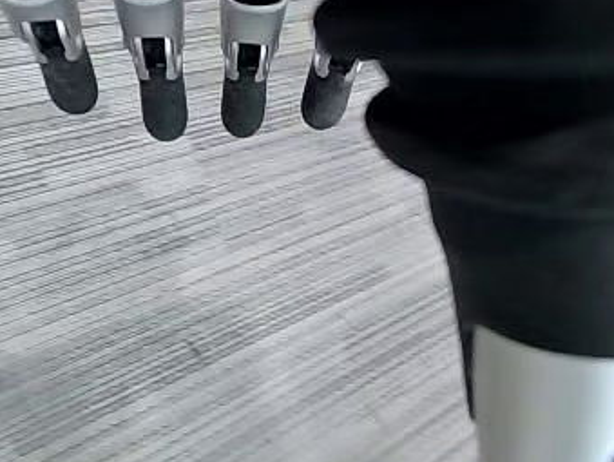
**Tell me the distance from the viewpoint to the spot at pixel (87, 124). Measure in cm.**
55.6

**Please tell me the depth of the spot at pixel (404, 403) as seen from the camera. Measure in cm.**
70.5

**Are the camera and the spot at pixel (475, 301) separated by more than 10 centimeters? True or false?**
False

